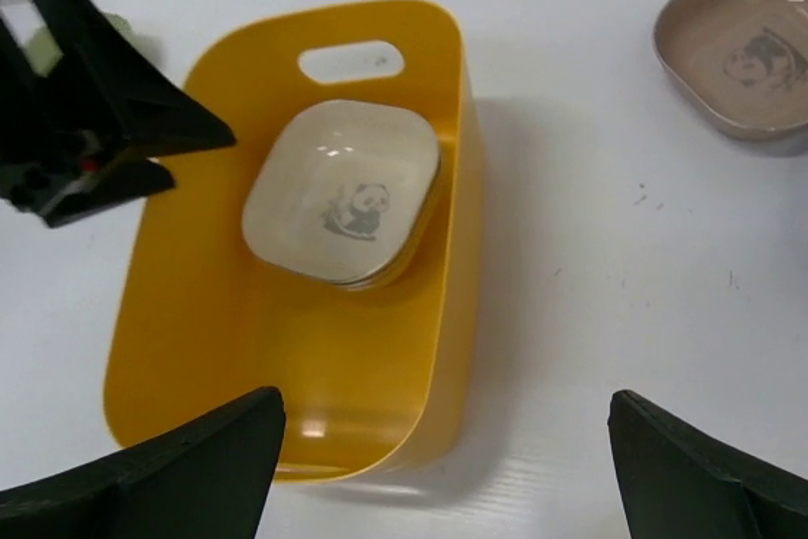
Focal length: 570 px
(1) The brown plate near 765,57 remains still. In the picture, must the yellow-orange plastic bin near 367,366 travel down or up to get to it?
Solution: up
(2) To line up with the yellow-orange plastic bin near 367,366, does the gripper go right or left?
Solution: left
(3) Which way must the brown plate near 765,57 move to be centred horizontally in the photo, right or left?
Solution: left
